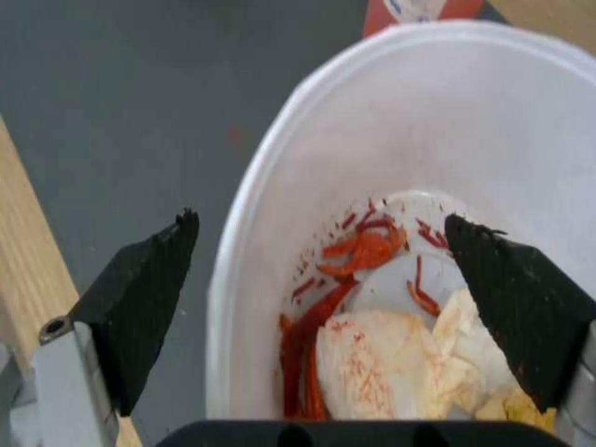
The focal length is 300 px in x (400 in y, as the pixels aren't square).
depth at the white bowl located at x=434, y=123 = 184mm
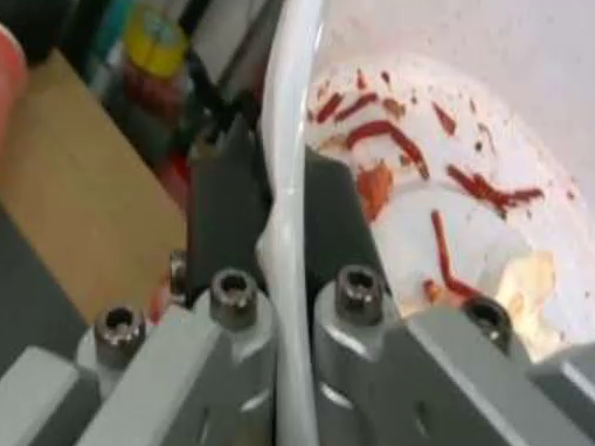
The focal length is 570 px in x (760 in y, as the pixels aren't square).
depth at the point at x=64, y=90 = 775mm
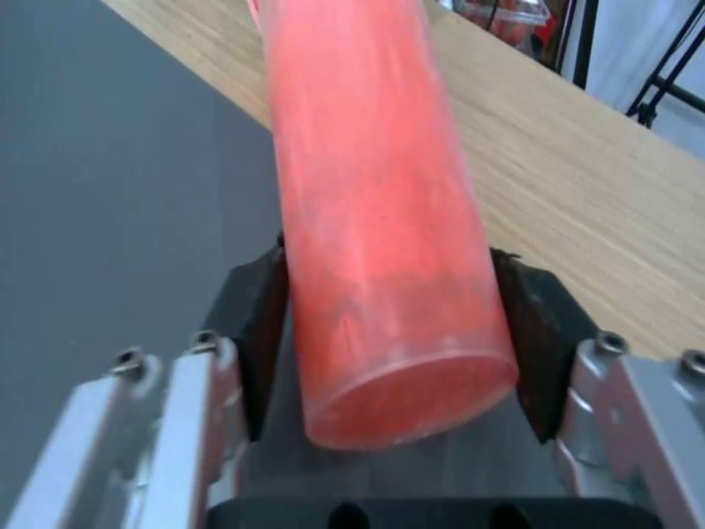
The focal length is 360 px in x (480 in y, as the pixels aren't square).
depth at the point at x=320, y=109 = 116mm
